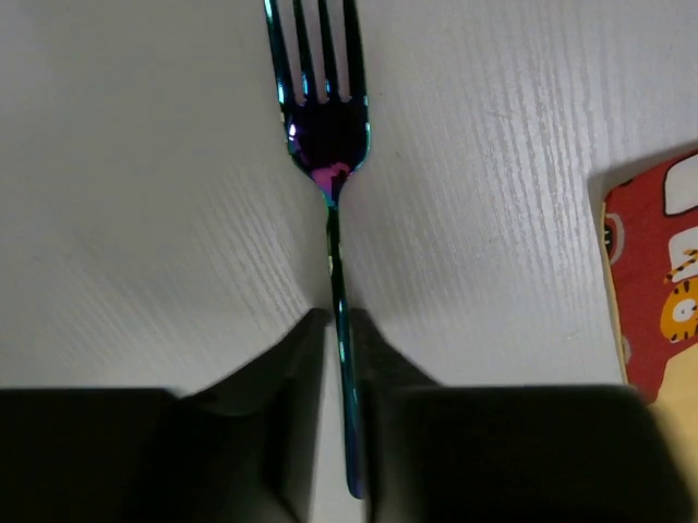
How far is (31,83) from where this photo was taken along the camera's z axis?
116 millimetres

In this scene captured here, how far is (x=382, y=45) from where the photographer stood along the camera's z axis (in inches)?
4.22

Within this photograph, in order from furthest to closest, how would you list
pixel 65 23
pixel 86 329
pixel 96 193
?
pixel 86 329 → pixel 96 193 → pixel 65 23

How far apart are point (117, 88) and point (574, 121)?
0.124 m

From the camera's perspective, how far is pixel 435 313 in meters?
0.147

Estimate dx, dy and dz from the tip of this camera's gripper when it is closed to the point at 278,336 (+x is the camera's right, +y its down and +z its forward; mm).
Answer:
(-21, 9, 5)

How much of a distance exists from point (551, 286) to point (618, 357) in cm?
4.3

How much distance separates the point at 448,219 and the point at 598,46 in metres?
0.057

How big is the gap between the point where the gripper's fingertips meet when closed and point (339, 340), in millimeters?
10

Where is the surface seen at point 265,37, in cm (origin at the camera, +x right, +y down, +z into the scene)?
(-2.2, -5.8, 10.7)

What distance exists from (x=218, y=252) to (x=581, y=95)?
4.51 inches

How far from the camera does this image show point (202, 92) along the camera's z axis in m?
0.115

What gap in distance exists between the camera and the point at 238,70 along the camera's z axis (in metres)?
0.112

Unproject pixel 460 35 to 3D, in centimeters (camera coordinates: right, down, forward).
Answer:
(2.7, -5.8, 10.5)

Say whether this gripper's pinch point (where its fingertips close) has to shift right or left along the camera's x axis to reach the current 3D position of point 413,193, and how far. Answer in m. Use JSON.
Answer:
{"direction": "right", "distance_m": 0.024}

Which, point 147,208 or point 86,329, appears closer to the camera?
point 147,208

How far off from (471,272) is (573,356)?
0.053m

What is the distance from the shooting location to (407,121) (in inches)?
4.57

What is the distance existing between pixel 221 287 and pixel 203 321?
0.018 metres

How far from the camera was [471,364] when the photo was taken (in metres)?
0.157

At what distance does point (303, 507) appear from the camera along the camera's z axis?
0.314 feet

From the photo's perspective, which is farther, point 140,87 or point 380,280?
point 380,280

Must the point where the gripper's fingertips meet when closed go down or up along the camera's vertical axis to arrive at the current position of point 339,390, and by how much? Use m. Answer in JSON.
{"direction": "down", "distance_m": 0.032}

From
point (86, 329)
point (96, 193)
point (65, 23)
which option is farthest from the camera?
point (86, 329)

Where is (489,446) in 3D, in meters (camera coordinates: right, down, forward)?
(0.010, 0.013, 0.031)

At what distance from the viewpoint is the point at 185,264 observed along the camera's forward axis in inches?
5.58
